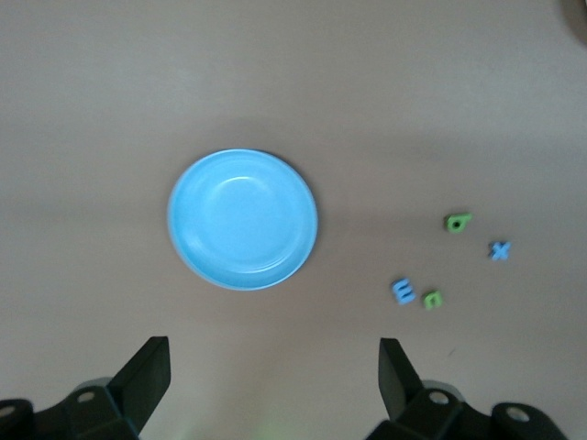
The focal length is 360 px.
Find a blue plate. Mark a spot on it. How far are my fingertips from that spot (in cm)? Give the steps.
Where the fingertips would meet: pixel (274, 358), depth ≈ 16.4 cm
Blue plate: pixel (243, 217), depth ≈ 49.9 cm
Forward = object depth - fingertip depth = 49.9 - 16.4 = 33.5 cm
Right of the fingertips ≈ -6.4 cm
Down from the fingertips ≈ -7.1 cm
Total distance = √(forward² + right² + down²) = √(33.5² + (-6.4)² + (-7.1)²) = 34.8 cm
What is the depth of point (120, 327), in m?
0.566
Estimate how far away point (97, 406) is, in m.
0.099
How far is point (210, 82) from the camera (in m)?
0.453
